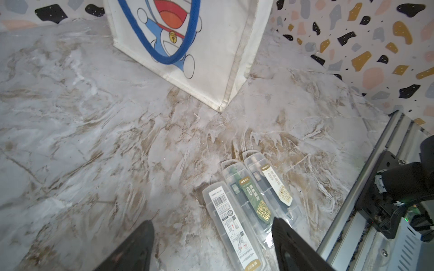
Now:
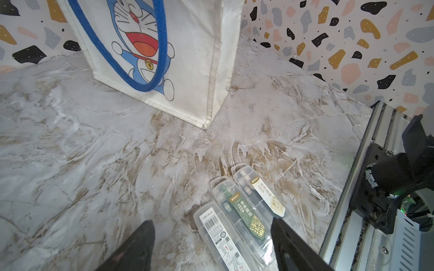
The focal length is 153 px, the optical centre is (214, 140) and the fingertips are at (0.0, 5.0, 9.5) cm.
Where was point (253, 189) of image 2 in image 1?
[263, 176]
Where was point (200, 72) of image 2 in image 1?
[226, 50]
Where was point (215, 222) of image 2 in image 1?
[223, 201]
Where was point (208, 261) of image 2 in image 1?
[212, 236]
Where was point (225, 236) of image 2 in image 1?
[232, 215]
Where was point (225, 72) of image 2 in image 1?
[247, 56]
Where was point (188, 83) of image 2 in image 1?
[210, 61]
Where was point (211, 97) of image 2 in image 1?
[232, 79]
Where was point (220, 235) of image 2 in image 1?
[227, 213]
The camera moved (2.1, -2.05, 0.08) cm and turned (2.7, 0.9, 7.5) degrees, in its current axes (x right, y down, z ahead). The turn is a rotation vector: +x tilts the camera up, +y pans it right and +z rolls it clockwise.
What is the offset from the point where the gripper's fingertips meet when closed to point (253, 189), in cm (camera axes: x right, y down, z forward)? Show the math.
Same point in image 1: (263, 176)
Lens distortion: small, but non-square pixels can throw off triangulation
Depth ≈ 26.7 cm
Right of the camera ≈ 6.9 cm
Down from the camera ≈ 7.9 cm
Offset = (right, down, depth) − fingertips = (6.9, 7.9, 26.7) − (0.0, 5.0, 9.5) = (6.9, 2.9, 17.2) cm
Between the fingers? no
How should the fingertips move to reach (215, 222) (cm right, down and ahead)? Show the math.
Same point in image 1: (223, 201)
Lens distortion: small
Without the rotation = (223, 201) rotated by (-2.7, -0.9, -7.5) degrees = (229, 208)
Disparity in x = 229 − 215 = 14 px
Pixels from centre = 229 − 214 = 15 px
Depth = (focal length × move right − pixels from centre × move ahead) ÷ disparity = (153 × 2.1 − 15 × 0.08) ÷ 14 = (321.3 − 1.2) ÷ 14 = 320.1 ÷ 14 = 22.9 cm
Right of the camera ≈ 0.2 cm
Down from the camera ≈ 11.5 cm
Offset = (right, down, depth) − fingertips = (0.2, 11.5, 22.9) − (0.0, 5.0, 9.5) = (0.2, 6.5, 13.4) cm
Between the fingers? no
